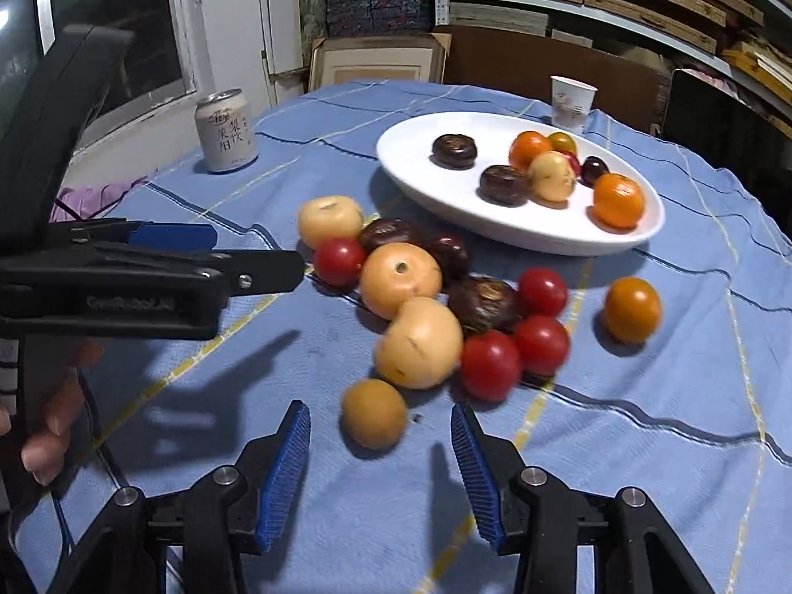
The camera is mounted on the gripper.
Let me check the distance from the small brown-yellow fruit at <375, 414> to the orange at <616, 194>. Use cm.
23.8 cm
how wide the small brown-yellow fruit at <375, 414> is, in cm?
2.4 cm
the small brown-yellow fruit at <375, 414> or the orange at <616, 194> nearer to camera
the small brown-yellow fruit
